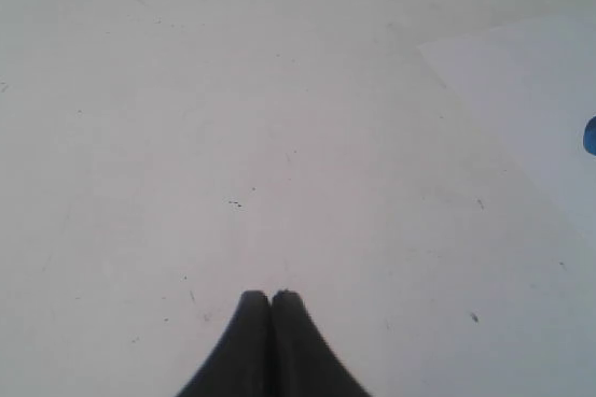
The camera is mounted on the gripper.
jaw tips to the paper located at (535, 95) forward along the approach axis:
24.4 centimeters
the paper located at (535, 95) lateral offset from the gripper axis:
Right: 17.3 centimeters
